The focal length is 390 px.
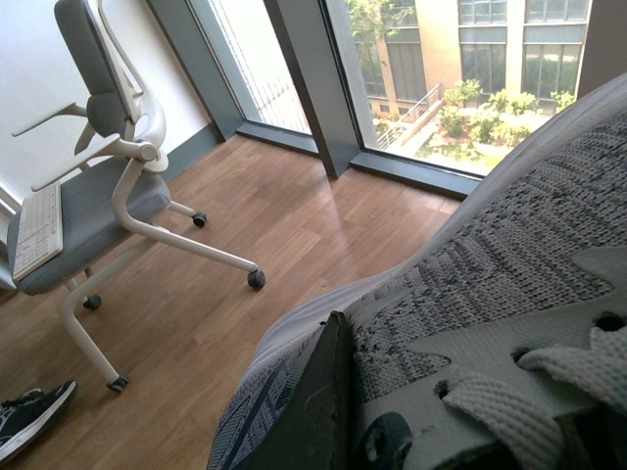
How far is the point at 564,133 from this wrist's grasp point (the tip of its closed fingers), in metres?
0.08

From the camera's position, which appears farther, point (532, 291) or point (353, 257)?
point (353, 257)

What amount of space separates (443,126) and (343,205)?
16.73 inches

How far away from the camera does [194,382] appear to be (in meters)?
1.04

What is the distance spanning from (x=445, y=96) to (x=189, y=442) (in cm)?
120.2

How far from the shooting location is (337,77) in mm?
1367

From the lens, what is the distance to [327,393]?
70 mm

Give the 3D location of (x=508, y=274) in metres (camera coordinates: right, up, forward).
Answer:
(0.039, -0.007, 0.078)

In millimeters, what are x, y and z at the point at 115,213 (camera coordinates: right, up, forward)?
(-458, 61, 898)

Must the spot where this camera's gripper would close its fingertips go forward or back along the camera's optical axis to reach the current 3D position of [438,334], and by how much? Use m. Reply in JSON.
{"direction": "back", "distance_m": 0.024}

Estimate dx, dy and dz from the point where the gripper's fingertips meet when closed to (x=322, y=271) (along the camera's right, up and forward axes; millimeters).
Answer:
(20, -74, 1099)

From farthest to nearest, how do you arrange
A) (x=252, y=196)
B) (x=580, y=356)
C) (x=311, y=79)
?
1. (x=252, y=196)
2. (x=311, y=79)
3. (x=580, y=356)

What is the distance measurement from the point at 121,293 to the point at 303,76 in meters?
0.99

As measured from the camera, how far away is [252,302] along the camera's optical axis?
3.891ft

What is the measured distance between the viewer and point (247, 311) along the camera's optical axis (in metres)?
1.16

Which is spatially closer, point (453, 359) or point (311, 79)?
point (453, 359)

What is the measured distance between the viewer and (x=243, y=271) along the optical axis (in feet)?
4.25

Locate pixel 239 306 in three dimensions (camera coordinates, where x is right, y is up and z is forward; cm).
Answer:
(-22.4, -20.2, 118.8)

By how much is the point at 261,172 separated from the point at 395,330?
1.71 meters

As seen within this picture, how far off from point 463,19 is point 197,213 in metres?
1.13

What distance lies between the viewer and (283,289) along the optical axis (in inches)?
46.79

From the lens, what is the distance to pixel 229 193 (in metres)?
1.69

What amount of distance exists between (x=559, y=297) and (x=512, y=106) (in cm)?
117.2

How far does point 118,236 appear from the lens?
0.93 m

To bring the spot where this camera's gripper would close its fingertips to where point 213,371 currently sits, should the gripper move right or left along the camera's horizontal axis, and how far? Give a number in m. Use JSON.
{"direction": "left", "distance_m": 0.278}

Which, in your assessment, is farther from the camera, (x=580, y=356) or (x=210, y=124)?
(x=210, y=124)

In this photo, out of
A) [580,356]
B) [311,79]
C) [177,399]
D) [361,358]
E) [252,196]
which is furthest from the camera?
[252,196]
